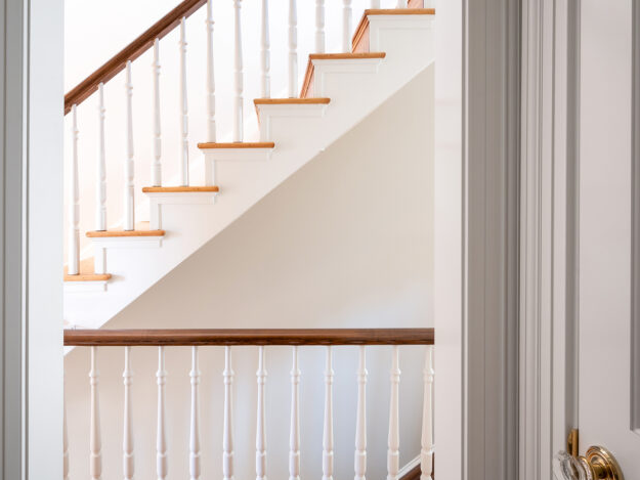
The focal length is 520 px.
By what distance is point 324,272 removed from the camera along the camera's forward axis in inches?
127

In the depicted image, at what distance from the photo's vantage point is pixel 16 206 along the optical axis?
859mm

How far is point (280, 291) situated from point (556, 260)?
8.09 feet

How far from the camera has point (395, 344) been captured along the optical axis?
5.35 feet

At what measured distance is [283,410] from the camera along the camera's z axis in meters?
3.14

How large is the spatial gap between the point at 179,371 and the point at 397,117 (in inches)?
79.8

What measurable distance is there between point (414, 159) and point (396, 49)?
1032 mm

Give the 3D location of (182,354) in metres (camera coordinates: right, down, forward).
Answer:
(-0.84, 0.69, 3.15)

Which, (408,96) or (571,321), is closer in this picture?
(571,321)

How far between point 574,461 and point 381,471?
2624 millimetres

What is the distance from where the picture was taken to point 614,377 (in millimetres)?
702

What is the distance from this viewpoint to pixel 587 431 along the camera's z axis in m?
0.77

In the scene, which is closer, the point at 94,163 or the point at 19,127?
the point at 19,127

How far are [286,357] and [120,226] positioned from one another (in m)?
1.26

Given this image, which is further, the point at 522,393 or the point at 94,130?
the point at 94,130

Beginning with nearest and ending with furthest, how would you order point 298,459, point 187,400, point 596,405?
point 596,405, point 298,459, point 187,400

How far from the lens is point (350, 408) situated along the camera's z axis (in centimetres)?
322

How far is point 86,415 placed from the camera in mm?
3101

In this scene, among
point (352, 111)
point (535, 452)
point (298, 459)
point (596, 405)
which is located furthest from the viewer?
point (352, 111)

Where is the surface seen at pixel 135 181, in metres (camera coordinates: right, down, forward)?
(-1.19, -0.38, 3.28)

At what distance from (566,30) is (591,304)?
0.40 m

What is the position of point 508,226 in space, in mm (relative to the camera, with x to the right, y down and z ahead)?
(326, -25, 931)

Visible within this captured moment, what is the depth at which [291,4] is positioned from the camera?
2328 mm
